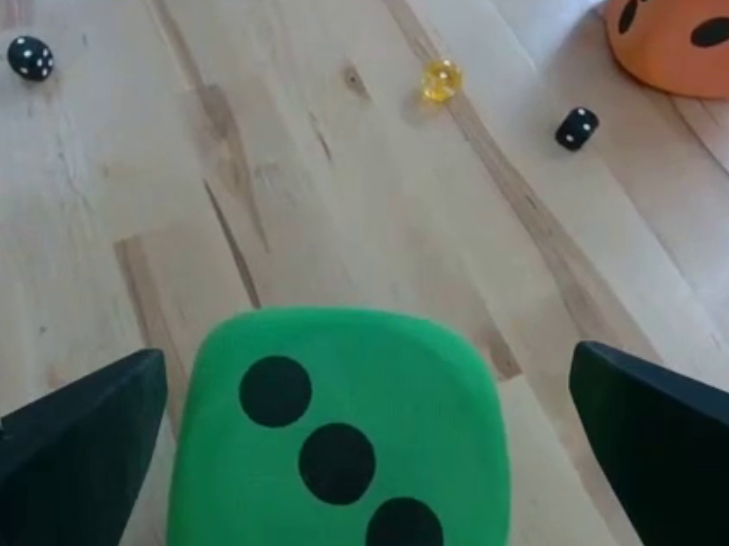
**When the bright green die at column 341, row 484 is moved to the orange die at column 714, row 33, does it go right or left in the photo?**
right

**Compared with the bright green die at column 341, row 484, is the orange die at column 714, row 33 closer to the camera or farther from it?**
farther

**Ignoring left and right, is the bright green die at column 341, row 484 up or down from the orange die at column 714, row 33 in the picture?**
down

